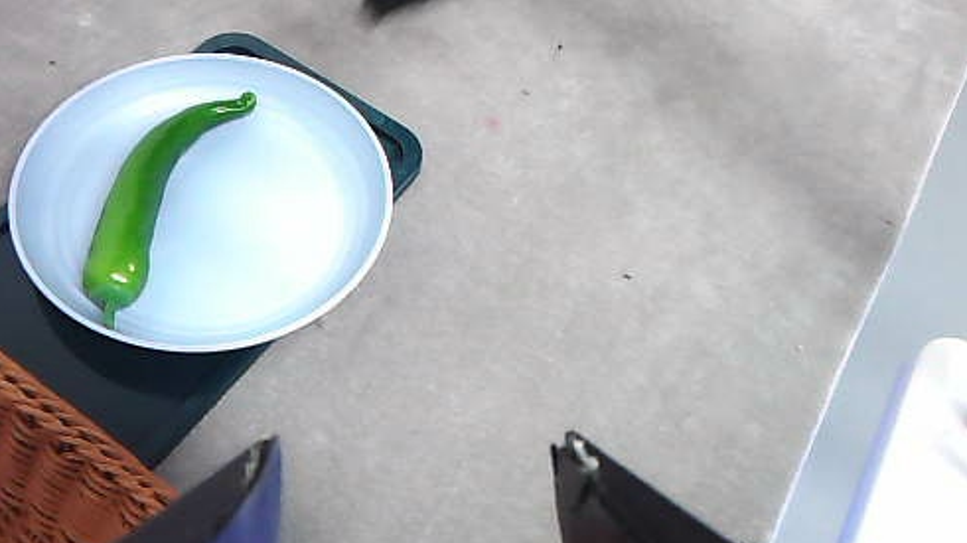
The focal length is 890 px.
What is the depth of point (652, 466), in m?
0.459
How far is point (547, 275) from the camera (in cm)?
51.3
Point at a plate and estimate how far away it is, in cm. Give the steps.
Location: (277, 208)
Opposite edges: (8, 202), (391, 202)
Size in pixels = 391 − 8 = 383 px
Real size ≈ 20.1 cm
Distance from the camera = focal length × real size ÷ size in pixels = 890 × 20.1 ÷ 383 = 46.7 cm
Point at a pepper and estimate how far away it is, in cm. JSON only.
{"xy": [115, 273], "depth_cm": 45.2}
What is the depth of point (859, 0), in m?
0.675
